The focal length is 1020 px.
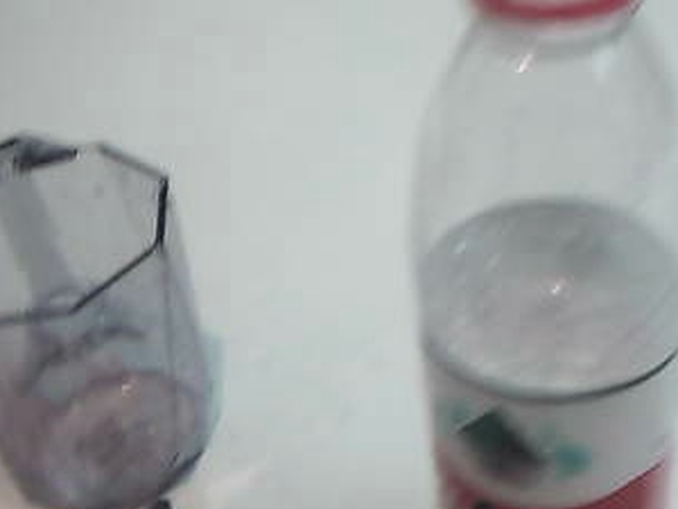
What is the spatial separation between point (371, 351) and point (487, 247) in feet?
0.66

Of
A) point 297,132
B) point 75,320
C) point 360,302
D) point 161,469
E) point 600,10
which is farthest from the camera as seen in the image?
point 297,132

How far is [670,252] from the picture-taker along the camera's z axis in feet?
0.67

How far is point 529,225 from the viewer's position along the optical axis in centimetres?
19.7

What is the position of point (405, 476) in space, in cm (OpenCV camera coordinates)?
(2.3, 7.5, 35.8)

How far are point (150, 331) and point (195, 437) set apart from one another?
0.06 metres

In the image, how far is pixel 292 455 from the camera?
0.37m

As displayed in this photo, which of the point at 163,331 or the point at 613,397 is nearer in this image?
the point at 613,397

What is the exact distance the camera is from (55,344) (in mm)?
298

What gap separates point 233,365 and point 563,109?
0.24m

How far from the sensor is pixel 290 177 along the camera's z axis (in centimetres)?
48.7

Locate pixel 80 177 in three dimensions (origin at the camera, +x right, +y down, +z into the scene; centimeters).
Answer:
(-8.1, -2.5, 33.2)

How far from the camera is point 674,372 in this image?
225 millimetres

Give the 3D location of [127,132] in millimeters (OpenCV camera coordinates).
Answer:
(-107, -62, 529)

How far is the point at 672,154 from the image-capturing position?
1.516 ft

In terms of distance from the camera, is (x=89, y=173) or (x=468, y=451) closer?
(x=468, y=451)

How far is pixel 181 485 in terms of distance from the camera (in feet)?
1.21

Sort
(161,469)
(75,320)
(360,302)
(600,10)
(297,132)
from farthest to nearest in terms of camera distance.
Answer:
1. (297,132)
2. (360,302)
3. (161,469)
4. (75,320)
5. (600,10)

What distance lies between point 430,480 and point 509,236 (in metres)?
0.17

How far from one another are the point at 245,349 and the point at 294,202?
0.289 feet

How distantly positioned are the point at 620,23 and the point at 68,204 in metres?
0.21

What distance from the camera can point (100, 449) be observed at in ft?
1.10

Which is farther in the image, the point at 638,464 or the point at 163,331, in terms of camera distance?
the point at 163,331
